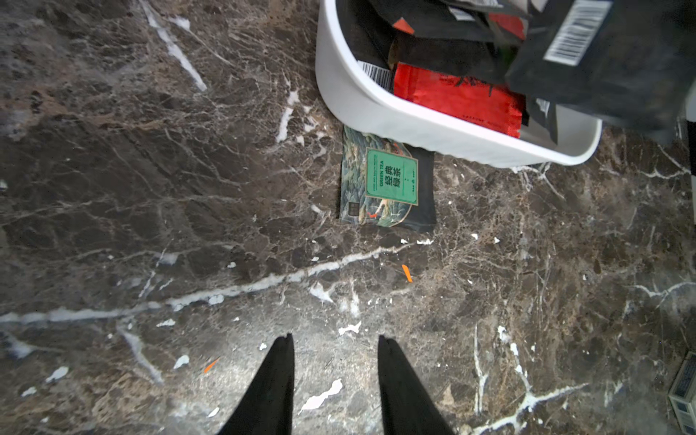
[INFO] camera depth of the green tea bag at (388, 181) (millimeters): 193
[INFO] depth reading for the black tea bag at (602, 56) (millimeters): 123
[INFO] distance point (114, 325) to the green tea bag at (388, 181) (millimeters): 189
